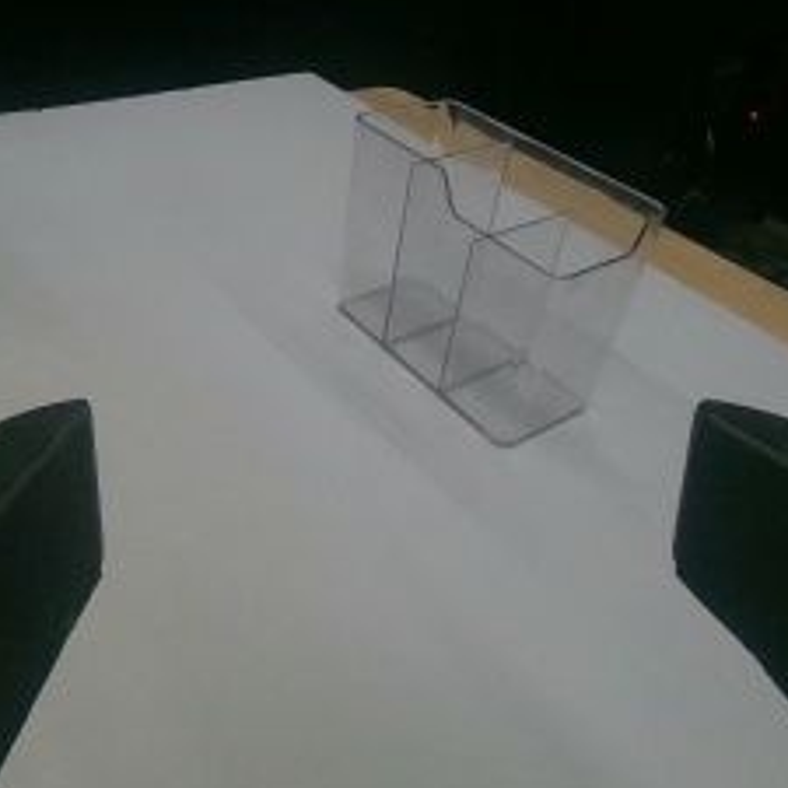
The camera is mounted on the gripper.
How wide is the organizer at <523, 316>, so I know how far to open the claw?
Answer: The organizer at <523, 316>: about 132 mm.
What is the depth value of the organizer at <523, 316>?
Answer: Somewhere near 292 mm.
